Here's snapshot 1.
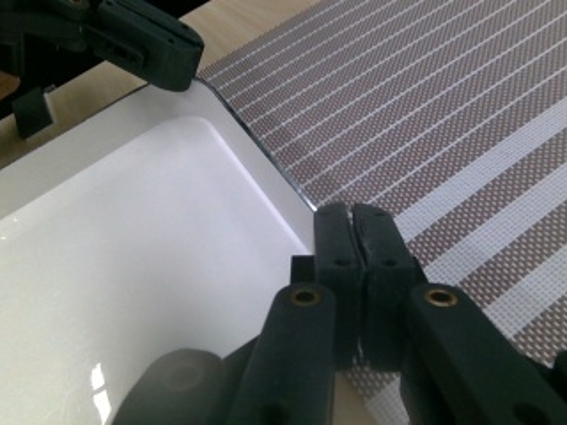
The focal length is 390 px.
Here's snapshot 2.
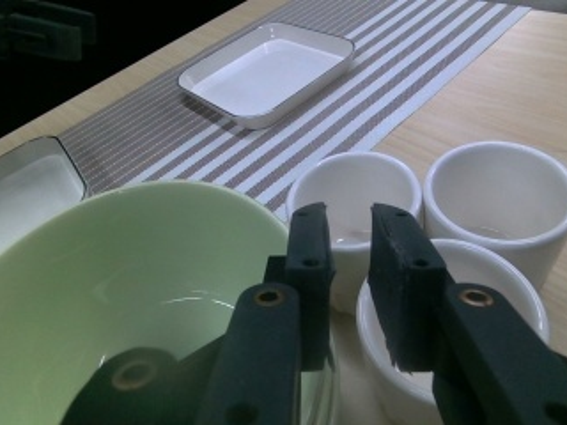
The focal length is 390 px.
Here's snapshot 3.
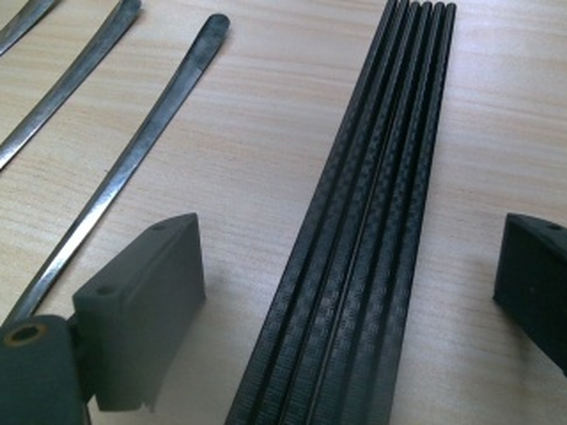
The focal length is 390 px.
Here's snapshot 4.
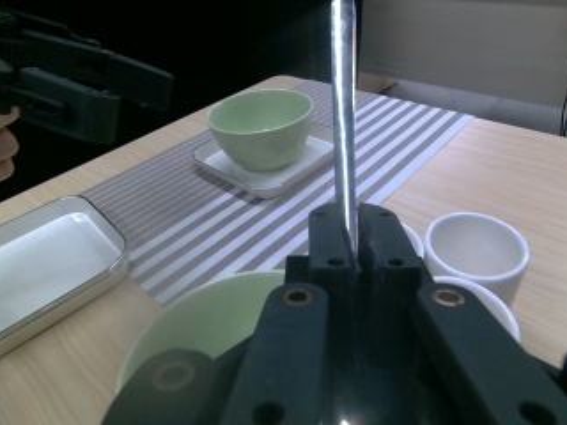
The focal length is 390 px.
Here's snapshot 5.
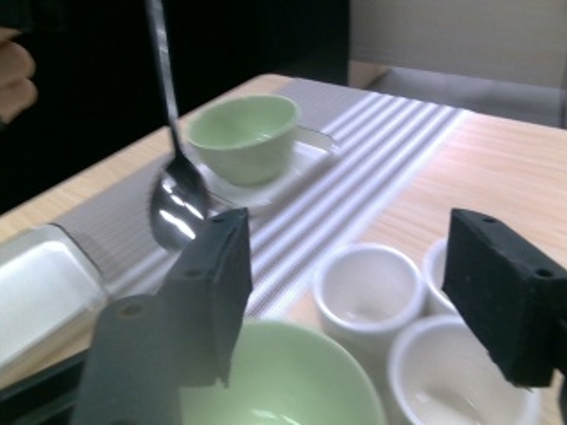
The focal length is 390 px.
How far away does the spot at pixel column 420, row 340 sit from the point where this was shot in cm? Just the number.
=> 19.2
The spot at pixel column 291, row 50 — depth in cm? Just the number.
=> 130.6
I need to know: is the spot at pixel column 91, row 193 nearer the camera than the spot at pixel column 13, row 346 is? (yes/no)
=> No.
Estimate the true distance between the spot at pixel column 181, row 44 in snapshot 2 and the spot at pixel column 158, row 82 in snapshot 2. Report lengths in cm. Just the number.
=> 9.3
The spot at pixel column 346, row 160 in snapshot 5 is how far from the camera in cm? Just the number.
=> 44.0
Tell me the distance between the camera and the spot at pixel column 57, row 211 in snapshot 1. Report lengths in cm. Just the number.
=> 19.8
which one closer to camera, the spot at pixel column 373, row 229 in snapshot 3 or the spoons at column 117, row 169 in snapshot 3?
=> spot at pixel column 373, row 229 in snapshot 3
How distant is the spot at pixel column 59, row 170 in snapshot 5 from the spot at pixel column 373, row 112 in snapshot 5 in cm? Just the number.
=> 73.7
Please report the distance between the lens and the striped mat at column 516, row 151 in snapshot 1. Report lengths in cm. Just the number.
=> 14.7
